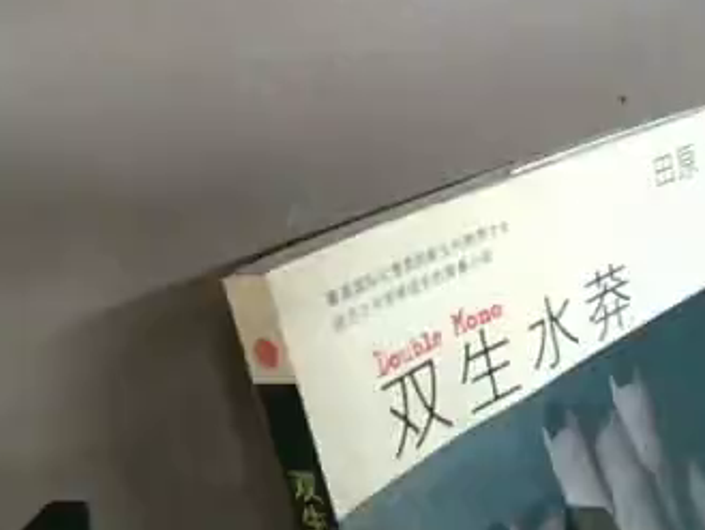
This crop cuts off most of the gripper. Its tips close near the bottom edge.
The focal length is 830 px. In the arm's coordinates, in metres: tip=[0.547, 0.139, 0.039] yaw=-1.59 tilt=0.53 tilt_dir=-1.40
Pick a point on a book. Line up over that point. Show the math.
Book: at (523, 346)
Spot straight below the gripper: (326, 515)
Error right in the picture ≈ 0.055 m
Error up in the picture ≈ 0.027 m
Picture right, in the arm's axes = (cos(yaw), sin(yaw)) = (cos(-1.59), sin(-1.59)) = (-0.019, -1.000)
Picture up, in the arm's axes = (-sin(yaw), cos(yaw)) = (1.000, -0.019)
Move = error right × picture right + error up × picture up = 0.055 × (-0.019, -1.000) + 0.027 × (1.000, -0.019) = (0.026, -0.056) m
Target = tip + move = (0.547, 0.139) + (0.026, -0.056) = (0.573, 0.083) m
Length of the move = √(0.026² + (-0.056)²) = 0.062 m
Lined up before moving (within 0.02 m)? 0.062 ≥ 0.02, so no
